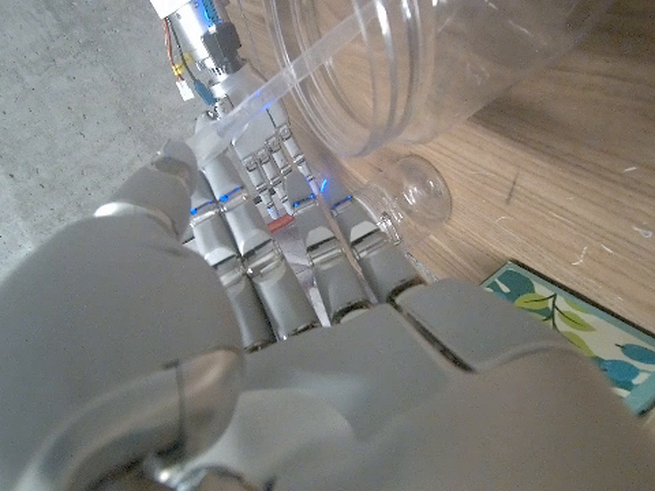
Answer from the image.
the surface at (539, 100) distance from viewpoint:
0.194m
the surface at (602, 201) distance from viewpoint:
0.194m
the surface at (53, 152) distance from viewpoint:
0.663m
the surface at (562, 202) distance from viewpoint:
0.215m
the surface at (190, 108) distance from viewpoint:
0.781m
